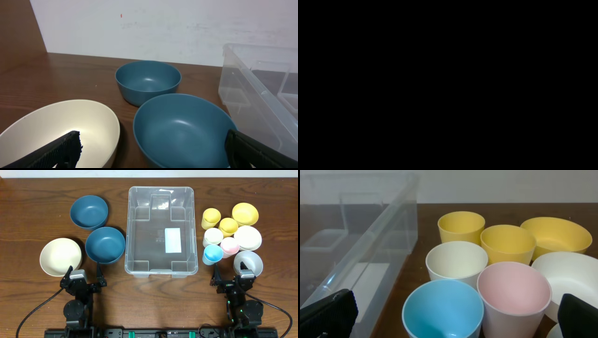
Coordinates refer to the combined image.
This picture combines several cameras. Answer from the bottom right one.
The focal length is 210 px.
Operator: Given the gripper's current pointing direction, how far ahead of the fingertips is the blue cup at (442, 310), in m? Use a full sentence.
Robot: The remaining forward travel before the fingers are even with the blue cup at (442, 310) is 0.115 m.
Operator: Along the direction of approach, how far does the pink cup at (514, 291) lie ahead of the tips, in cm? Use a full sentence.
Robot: Moving straight along its axis, the tool tip reaches the level of the pink cup at (514, 291) after 13.6 cm.
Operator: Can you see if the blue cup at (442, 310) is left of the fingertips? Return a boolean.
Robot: true
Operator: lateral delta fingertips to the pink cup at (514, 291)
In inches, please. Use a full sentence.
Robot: Relative to the jaws, the side-to-side position of the pink cup at (514, 291) is 2.9 in to the right.
